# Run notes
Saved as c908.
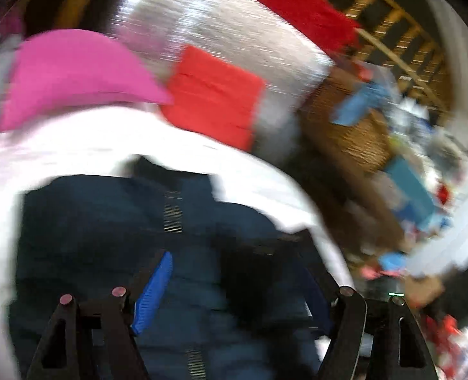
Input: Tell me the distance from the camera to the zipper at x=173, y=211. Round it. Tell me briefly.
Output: The zipper at x=173, y=211 sits about 0.30 metres away.
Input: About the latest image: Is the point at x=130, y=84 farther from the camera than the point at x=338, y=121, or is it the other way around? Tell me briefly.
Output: The point at x=338, y=121 is the farther one.
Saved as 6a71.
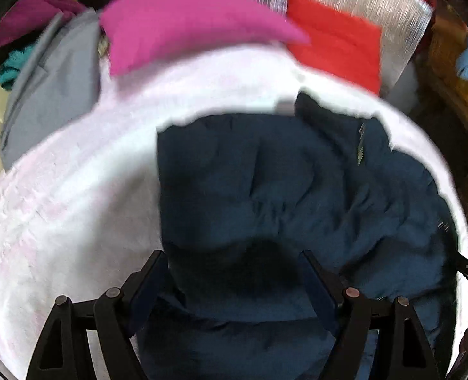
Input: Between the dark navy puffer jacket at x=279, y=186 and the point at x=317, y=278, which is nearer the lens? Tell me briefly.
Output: The closer one is the point at x=317, y=278.
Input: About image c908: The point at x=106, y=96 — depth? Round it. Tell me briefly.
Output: The point at x=106, y=96 sits about 0.30 metres away.
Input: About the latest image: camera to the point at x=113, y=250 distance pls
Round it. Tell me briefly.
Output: It's 0.15 metres away.
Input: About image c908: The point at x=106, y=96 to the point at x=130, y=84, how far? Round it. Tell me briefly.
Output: roughly 0.06 metres
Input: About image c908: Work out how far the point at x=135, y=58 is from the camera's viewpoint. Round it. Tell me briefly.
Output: It's 0.35 metres away.
